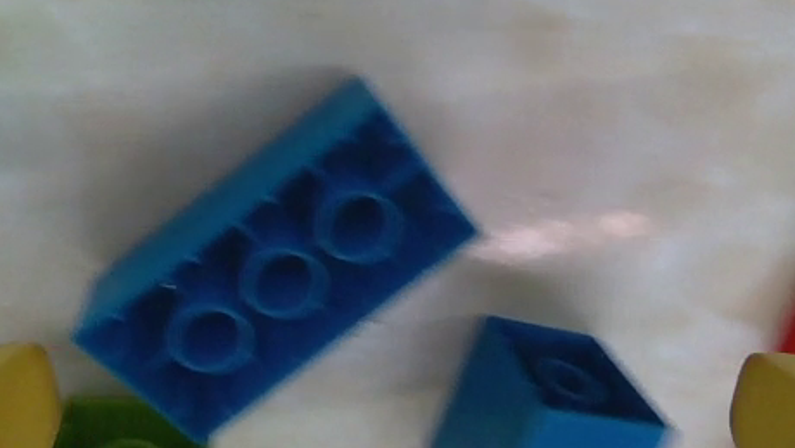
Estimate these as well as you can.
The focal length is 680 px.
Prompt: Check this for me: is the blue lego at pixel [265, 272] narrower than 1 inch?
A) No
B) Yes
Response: A

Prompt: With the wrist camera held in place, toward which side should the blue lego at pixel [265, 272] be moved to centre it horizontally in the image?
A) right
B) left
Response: A

